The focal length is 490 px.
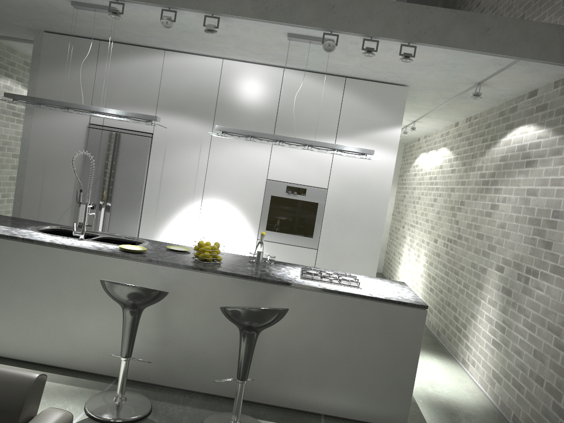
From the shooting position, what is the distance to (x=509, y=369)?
4.35m

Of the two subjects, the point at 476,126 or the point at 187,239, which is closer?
the point at 187,239

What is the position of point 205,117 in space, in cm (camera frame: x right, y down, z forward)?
(-87, -107, 556)

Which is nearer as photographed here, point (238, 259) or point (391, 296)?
point (391, 296)

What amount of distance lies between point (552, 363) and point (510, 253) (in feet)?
4.15

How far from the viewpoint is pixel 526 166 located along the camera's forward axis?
467 cm

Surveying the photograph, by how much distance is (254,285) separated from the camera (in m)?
3.71

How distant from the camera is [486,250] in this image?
5327 millimetres

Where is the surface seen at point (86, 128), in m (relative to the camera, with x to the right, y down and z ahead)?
(-2.26, -0.96, 5.63)

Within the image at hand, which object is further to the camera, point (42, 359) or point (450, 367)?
point (450, 367)

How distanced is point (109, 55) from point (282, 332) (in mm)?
3824

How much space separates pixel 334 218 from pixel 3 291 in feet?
10.9

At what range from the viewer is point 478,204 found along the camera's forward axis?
577 cm

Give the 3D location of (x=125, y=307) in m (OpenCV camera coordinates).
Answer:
(-1.04, 0.64, 3.24)

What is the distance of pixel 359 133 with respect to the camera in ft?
18.0

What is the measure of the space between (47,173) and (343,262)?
3593mm

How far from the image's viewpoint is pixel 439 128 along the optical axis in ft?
26.6

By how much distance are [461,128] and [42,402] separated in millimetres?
6063

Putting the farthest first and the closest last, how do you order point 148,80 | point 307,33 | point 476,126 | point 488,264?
1. point 476,126
2. point 148,80
3. point 488,264
4. point 307,33

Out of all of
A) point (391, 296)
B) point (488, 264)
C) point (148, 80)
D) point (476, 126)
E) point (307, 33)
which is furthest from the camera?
point (476, 126)

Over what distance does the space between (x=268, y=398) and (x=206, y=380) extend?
499mm

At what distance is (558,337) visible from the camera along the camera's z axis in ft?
12.0

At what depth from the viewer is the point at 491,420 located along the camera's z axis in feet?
13.6
